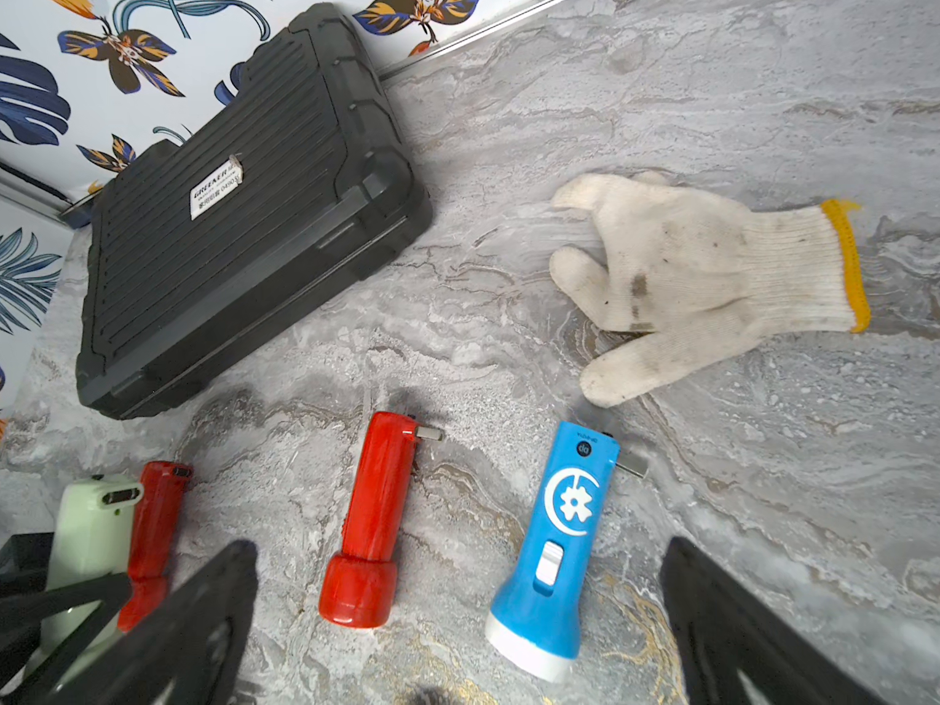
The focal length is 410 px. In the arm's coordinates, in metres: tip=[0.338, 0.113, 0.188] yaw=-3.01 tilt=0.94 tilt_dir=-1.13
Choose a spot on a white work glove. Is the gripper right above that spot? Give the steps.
White work glove: pixel (720, 276)
Spot straight below the gripper: (570, 540)
Offset right in the image ≈ 0.100 m
Offset up in the image ≈ 0.136 m
Image right, in the arm's axes = (cos(yaw), sin(yaw)) = (cos(-3.01), sin(-3.01)) = (-0.991, -0.131)
Image up, in the arm's axes = (-sin(yaw), cos(yaw)) = (0.131, -0.991)
Move = offset right × image right + offset up × image up = 0.100 × (-0.991, -0.131) + 0.136 × (0.131, -0.991) = (-0.081, -0.148) m
Target = tip + move = (0.338, 0.113) + (-0.081, -0.148) = (0.257, -0.035) m
Distance to move = √((-0.081)² + (-0.148)²) = 0.169 m
Lined up (within 0.02 m)? 0.169 ≥ 0.02, so no
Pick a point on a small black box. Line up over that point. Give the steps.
Small black box: pixel (216, 257)
Spot straight below the gripper: (570, 540)
Offset right in the image ≈ -0.276 m
Offset up in the image ≈ 0.202 m
Image right, in the arm's axes = (cos(yaw), sin(yaw)) = (cos(-3.01), sin(-3.01)) = (-0.991, -0.131)
Image up, in the arm's axes = (-sin(yaw), cos(yaw)) = (0.131, -0.991)
Move = offset right × image right + offset up × image up = -0.276 × (-0.991, -0.131) + 0.202 × (0.131, -0.991) = (0.300, -0.164) m
Target = tip + move = (0.338, 0.113) + (0.300, -0.164) = (0.638, -0.051) m
Distance to move = √(0.300² + (-0.164)²) = 0.342 m
Lined up before the move (within 0.02 m)? 0.342 ≥ 0.02, so no
